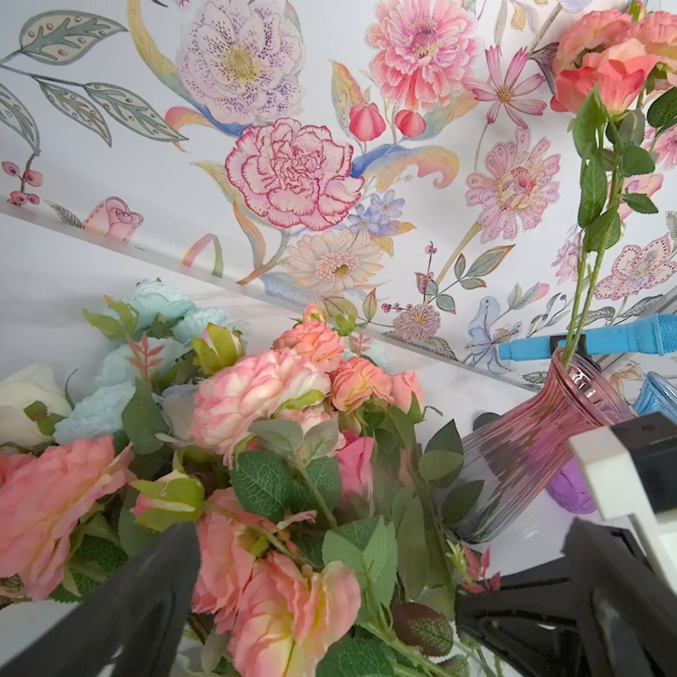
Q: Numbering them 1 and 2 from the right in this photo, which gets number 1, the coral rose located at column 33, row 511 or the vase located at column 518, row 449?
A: the vase
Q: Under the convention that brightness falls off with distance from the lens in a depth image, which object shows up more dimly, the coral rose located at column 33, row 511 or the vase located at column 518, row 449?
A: the vase
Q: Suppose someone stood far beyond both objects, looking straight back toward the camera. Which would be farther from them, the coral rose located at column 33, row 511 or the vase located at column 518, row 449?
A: the coral rose
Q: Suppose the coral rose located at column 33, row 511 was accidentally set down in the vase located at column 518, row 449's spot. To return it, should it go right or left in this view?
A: left
